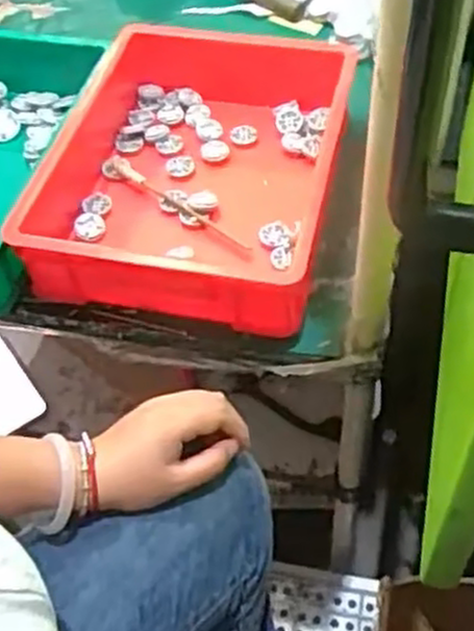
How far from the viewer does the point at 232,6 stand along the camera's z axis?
3.487 ft

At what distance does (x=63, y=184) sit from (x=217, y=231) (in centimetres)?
17.9

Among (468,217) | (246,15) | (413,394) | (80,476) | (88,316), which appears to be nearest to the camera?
(468,217)

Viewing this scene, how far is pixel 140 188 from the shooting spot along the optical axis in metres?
0.850

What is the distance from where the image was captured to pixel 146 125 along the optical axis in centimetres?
91.5

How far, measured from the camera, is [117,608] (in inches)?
23.17

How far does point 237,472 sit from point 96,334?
0.216 m

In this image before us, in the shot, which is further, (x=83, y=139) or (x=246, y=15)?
(x=246, y=15)

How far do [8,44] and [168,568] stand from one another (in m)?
0.656

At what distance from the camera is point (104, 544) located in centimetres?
59.9

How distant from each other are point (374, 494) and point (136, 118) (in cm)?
87.3

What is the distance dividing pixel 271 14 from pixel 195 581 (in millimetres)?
755

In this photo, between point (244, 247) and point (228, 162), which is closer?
point (244, 247)

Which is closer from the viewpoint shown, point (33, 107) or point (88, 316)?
point (88, 316)

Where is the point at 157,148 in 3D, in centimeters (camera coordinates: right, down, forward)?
(-8.9, -18.9, 89.2)

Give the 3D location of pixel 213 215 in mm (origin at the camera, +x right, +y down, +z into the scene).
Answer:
(-25, -103, 815)

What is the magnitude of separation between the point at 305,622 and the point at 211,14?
81.0 cm

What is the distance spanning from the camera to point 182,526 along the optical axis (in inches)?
23.75

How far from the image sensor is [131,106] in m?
0.944

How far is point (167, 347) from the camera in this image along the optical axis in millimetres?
763

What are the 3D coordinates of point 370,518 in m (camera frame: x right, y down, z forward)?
(0.242, 0.365, 1.488)

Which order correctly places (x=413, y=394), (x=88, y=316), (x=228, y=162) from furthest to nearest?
(x=413, y=394) > (x=228, y=162) > (x=88, y=316)

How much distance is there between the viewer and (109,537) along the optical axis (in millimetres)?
600
